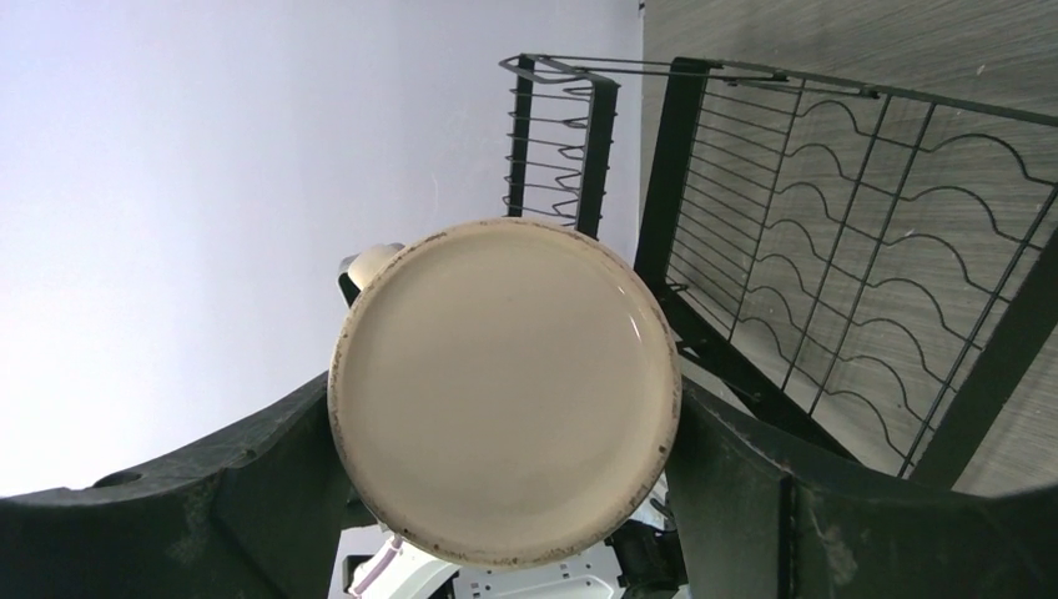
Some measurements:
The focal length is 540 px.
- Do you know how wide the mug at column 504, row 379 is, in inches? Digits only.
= 2.8
